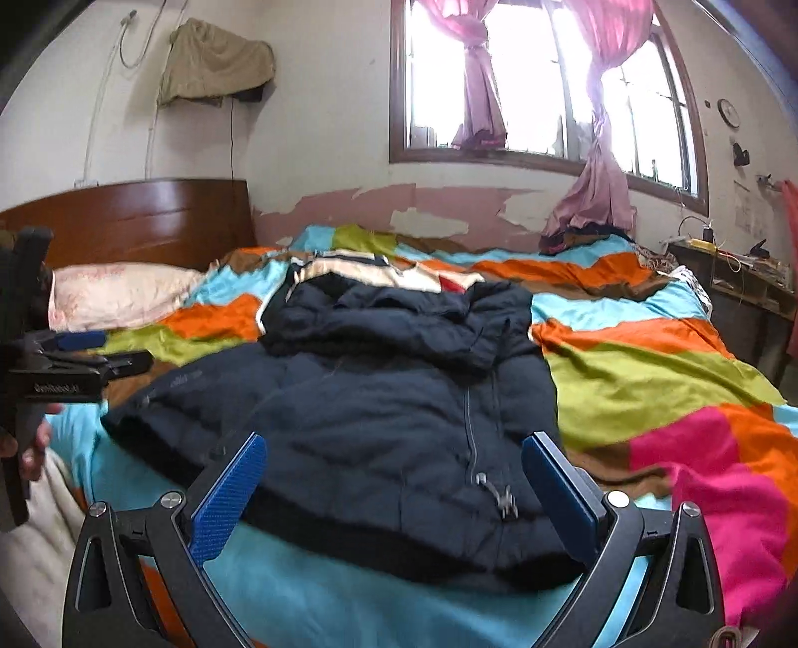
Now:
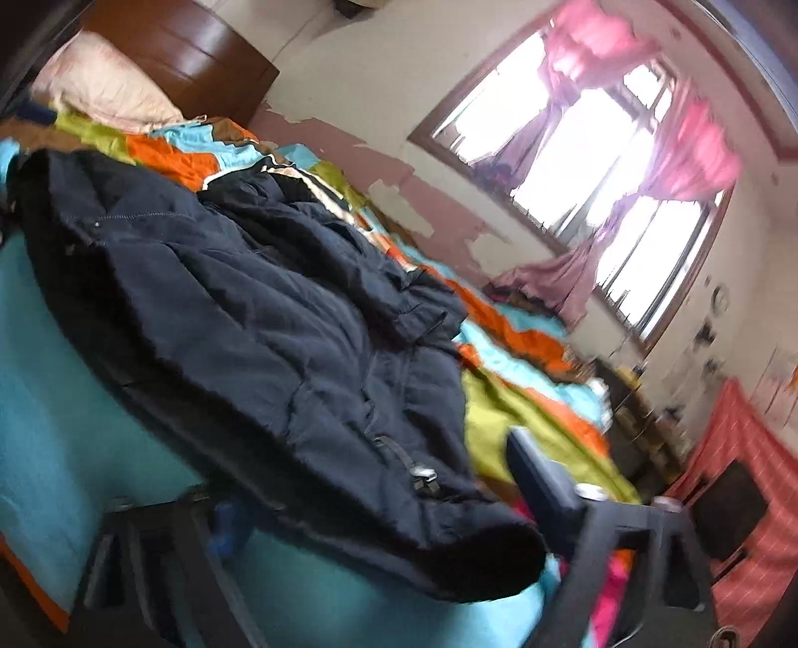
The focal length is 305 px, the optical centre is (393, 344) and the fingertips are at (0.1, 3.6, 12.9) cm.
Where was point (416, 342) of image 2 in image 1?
[494, 363]
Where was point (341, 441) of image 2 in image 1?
[438, 514]
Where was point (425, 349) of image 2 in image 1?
[504, 364]
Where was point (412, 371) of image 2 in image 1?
[500, 391]
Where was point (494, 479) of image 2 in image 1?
[604, 447]
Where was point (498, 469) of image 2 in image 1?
[605, 436]
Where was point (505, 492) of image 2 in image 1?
[620, 452]
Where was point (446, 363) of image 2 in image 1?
[524, 368]
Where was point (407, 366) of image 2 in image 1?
[496, 388]
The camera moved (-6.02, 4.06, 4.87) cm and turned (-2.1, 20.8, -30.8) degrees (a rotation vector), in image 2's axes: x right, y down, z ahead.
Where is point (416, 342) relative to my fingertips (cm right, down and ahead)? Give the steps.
Same point in image 1: (494, 363)
Lens distortion: too large to triangulate
Depth by eye ~ 35.6 cm
Right of the camera = (x - centre x) * depth / focal length = (416 - 393) * 35.6 / 305 = 2.7 cm
Down from the camera = (y - centre y) * depth / focal length = (342 - 344) * 35.6 / 305 = -0.2 cm
From the fingertips = (right, down, depth) - fingertips = (2.7, -0.2, 35.6) - (0.1, 3.6, 12.9) = (2.6, -3.8, 22.7) cm
Between the fingers? no
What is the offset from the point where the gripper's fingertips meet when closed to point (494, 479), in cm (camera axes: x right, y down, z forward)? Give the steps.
Same point in image 1: (604, 447)
Lens distortion: too large to triangulate
Depth by eye ~ 25.5 cm
Right of the camera ~ 9.4 cm
Down from the camera ~ 12.7 cm
From the fingertips = (right, down, depth) - fingertips = (9.4, 12.7, 25.5) - (0.1, 3.6, 12.9) = (9.3, 9.1, 12.6) cm
Between the fingers? no
